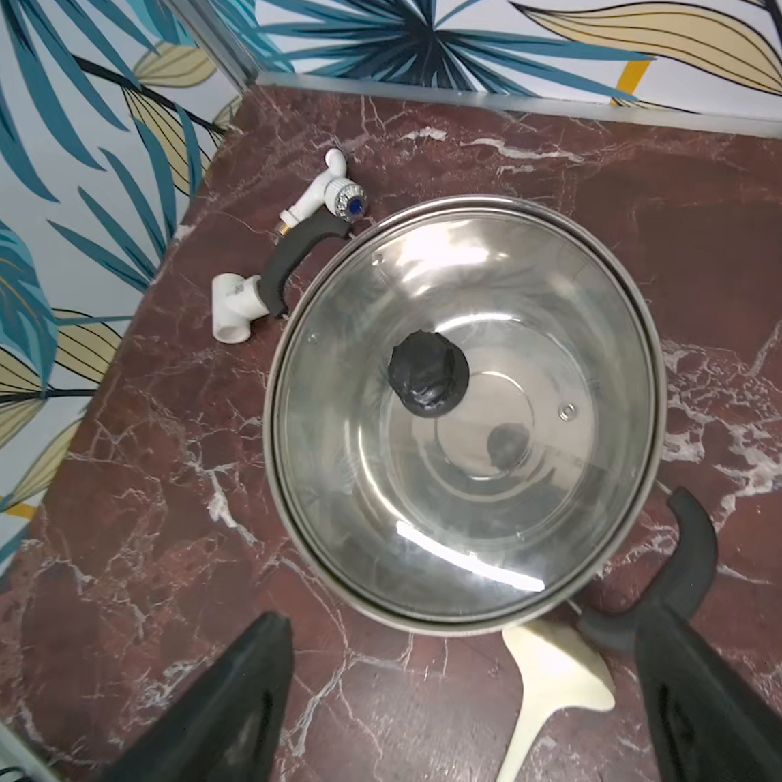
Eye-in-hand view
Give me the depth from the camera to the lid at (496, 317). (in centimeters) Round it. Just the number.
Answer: 38
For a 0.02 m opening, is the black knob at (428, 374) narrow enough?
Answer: No
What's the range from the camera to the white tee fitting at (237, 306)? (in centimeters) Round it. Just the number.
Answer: 46
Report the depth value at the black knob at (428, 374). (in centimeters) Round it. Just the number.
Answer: 25
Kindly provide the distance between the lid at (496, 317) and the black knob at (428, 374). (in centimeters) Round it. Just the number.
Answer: 15
